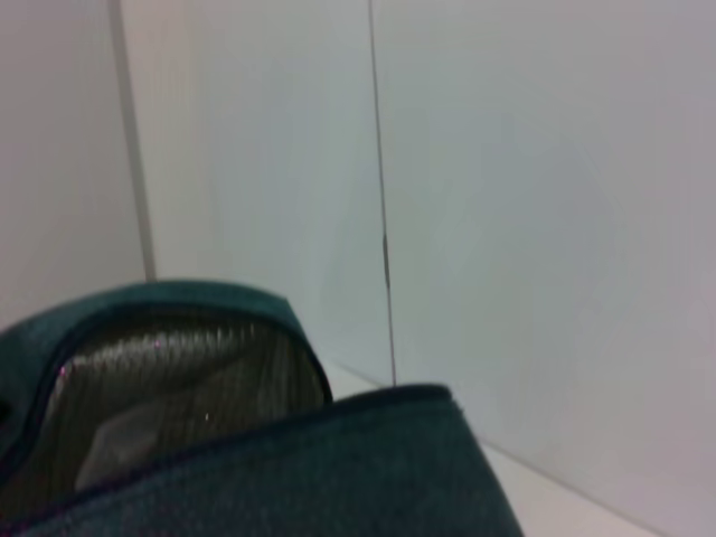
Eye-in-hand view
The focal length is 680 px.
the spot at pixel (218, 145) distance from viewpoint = 76 centimetres.
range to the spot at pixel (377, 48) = 48 centimetres.
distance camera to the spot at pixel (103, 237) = 127 centimetres.
